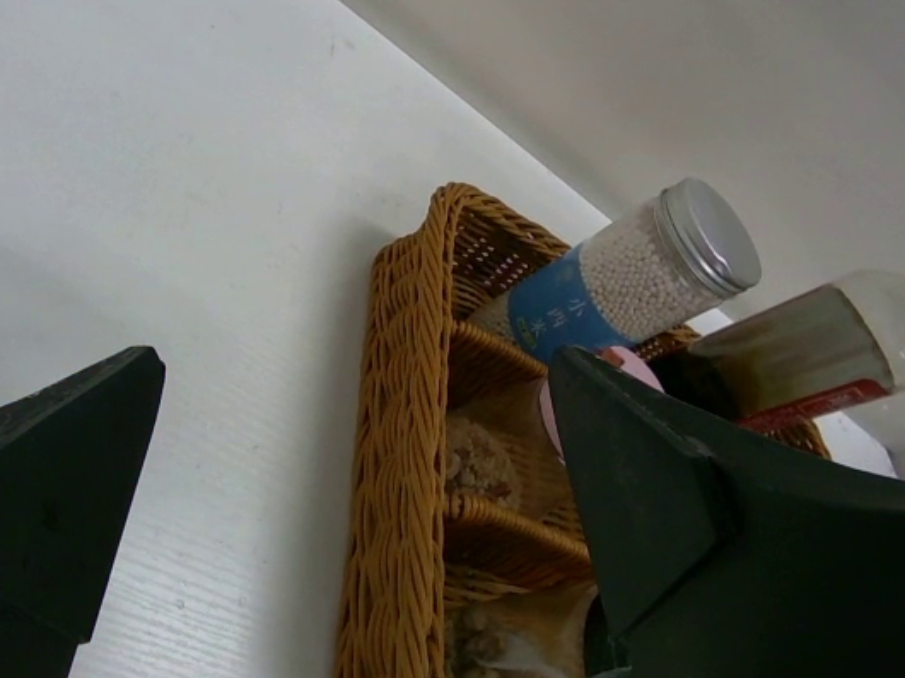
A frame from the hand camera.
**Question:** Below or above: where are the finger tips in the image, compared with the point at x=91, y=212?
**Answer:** Below.

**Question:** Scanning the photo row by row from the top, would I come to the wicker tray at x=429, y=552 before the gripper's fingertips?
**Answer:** No.

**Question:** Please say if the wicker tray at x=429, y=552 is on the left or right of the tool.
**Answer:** Right.

